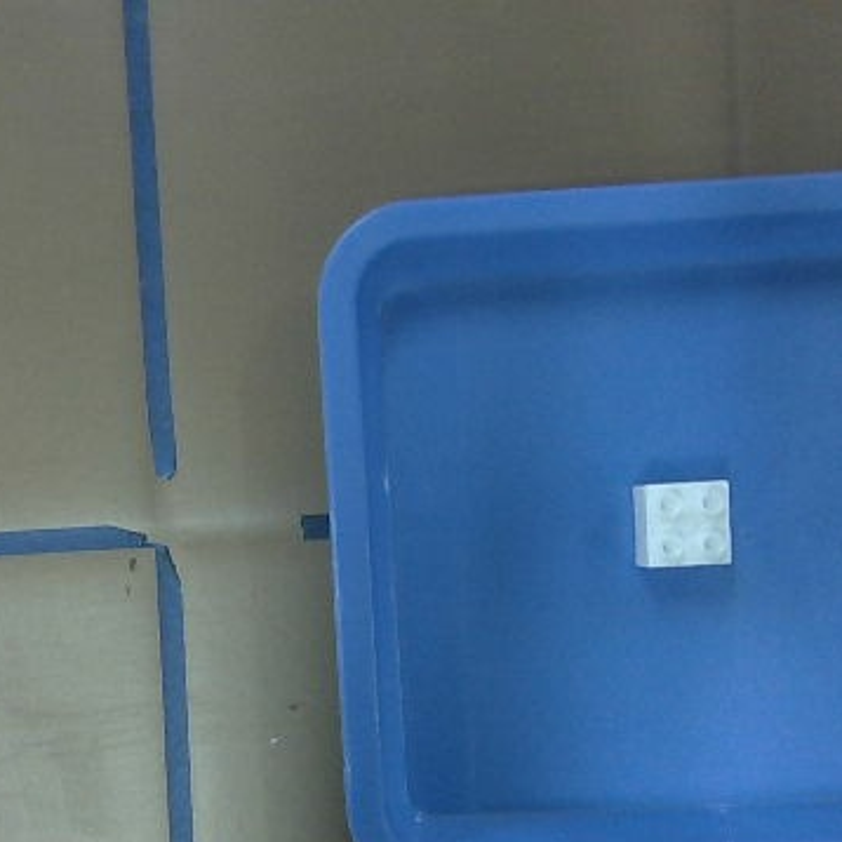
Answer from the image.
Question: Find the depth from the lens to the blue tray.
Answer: 45.3 cm

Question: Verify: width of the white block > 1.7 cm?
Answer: Yes

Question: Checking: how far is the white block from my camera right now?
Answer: 44.6 cm

